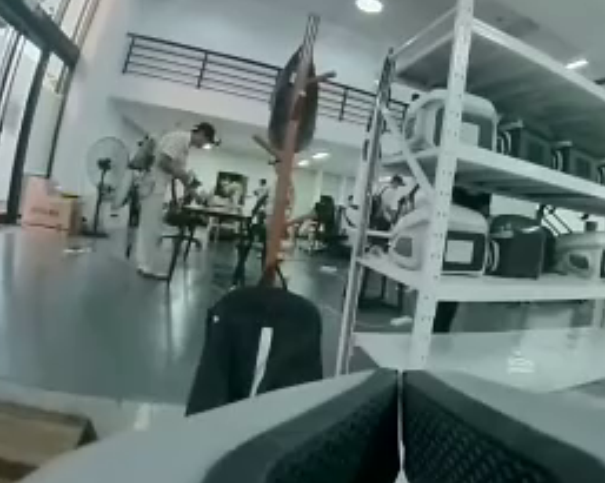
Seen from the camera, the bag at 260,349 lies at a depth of 0.90 meters.
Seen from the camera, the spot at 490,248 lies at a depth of 1.24 meters.
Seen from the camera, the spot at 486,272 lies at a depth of 1.25 meters.
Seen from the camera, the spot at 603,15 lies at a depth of 1.67 meters.
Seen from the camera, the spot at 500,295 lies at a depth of 1.03 meters.
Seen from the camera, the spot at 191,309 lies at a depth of 2.83 meters.
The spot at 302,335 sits 0.85 meters from the camera.
